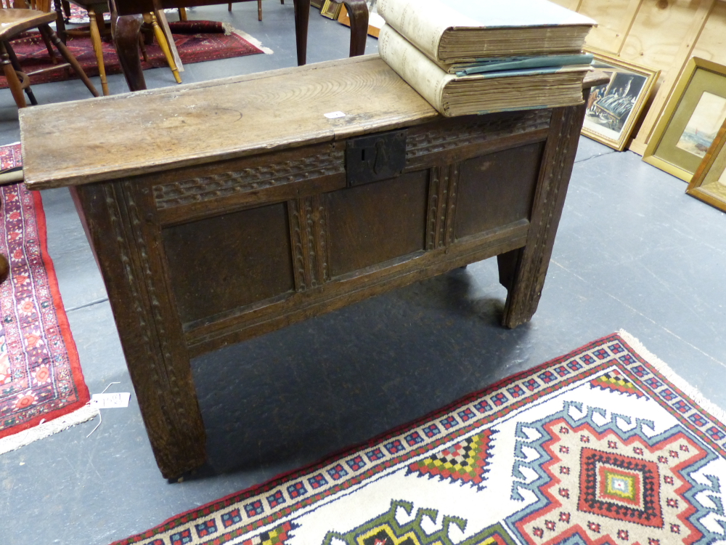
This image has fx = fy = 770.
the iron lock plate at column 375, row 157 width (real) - 0.11 meters
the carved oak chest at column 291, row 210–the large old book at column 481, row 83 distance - 0.37 meters
